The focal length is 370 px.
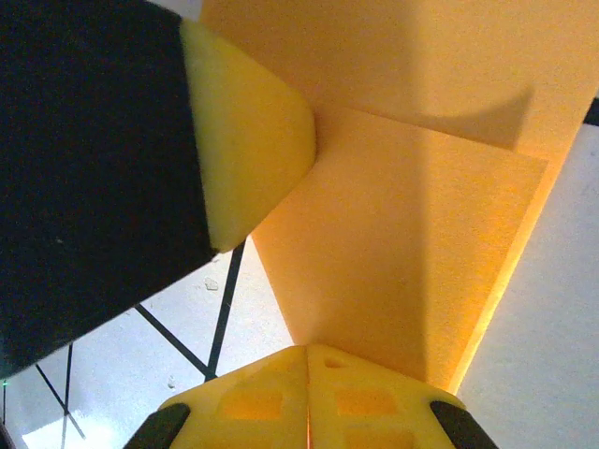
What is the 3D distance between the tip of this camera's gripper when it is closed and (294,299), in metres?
0.017

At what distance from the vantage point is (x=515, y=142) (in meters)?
0.063

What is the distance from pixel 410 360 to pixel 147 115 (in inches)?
2.69

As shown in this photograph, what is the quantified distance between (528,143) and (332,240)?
43 millimetres

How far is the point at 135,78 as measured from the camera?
0.160 feet

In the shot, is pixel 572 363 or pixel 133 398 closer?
pixel 572 363

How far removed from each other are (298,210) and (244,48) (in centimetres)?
4.6

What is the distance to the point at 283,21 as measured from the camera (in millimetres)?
89

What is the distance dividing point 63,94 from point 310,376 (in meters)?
0.062

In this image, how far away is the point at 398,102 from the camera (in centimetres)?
7.4

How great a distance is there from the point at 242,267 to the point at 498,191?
0.069 metres

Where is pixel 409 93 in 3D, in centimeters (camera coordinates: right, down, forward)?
(2.2, -2.7, 7.3)

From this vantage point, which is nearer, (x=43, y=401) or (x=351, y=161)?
(x=351, y=161)

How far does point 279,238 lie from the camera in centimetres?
9.7

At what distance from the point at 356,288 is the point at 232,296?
4.3cm

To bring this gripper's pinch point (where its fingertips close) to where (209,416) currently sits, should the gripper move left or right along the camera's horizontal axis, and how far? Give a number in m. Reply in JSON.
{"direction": "left", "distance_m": 0.017}

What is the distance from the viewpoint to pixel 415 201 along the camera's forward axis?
0.074 metres

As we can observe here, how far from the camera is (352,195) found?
0.271ft

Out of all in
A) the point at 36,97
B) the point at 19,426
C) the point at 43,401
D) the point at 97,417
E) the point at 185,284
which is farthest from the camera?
the point at 19,426

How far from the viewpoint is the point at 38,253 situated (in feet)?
0.159

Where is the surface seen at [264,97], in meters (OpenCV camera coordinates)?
(-0.006, -0.022, 0.063)

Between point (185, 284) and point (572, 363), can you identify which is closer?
point (572, 363)

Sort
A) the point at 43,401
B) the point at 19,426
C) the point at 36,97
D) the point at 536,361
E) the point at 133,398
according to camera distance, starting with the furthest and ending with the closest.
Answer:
the point at 19,426
the point at 43,401
the point at 133,398
the point at 536,361
the point at 36,97

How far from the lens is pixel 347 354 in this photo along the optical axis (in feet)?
0.269

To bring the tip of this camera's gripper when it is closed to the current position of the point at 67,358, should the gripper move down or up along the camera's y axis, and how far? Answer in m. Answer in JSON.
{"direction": "down", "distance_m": 0.036}

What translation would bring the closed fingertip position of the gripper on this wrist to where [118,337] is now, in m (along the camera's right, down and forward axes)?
(-0.080, 0.013, 0.066)

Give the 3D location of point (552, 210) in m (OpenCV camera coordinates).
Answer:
(0.042, -0.003, 0.061)
